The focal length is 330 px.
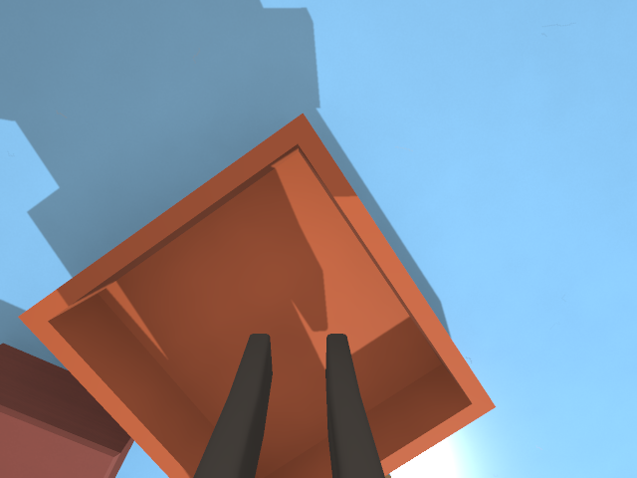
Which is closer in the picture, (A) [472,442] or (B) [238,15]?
(B) [238,15]

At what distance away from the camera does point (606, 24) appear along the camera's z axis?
0.437ft

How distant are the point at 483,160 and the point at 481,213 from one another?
0.023 metres

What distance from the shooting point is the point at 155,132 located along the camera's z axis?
132 mm

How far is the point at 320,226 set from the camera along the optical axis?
0.456 feet

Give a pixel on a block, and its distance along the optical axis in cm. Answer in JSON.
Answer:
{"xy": [54, 423], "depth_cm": 12.3}

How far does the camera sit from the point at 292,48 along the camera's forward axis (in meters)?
0.129

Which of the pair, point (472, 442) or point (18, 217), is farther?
point (472, 442)

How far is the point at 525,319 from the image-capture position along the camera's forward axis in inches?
6.08

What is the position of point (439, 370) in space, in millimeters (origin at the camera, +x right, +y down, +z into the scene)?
(56, 61, 150)

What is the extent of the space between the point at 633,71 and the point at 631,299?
102 mm

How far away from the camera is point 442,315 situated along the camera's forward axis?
0.499 feet

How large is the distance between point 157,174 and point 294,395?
11.5 cm

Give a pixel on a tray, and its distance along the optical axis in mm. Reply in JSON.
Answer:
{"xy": [260, 283], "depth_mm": 142}

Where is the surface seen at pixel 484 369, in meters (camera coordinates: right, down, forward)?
(0.080, 0.063, 0.158)

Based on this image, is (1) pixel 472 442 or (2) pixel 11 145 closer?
(2) pixel 11 145

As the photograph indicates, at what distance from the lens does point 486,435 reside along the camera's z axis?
0.165 m

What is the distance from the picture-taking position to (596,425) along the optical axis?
167mm
